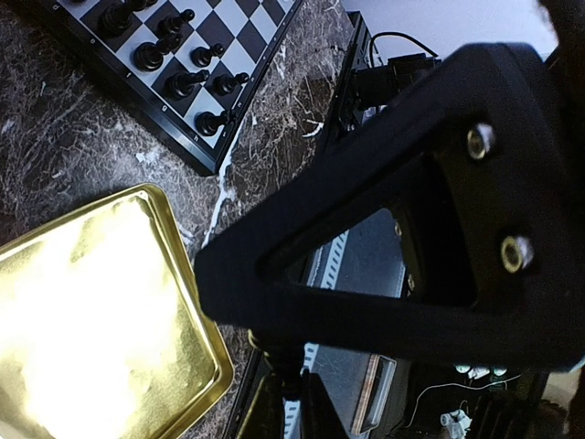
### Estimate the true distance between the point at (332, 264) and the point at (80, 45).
about 35.6 centimetres

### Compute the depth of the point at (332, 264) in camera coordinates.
about 39.9 centimetres

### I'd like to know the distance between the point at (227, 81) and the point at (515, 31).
about 63.6 centimetres

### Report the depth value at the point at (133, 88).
about 15.9 centimetres

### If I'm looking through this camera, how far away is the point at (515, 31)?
about 44.3 centimetres

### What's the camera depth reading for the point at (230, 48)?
about 22.4 centimetres

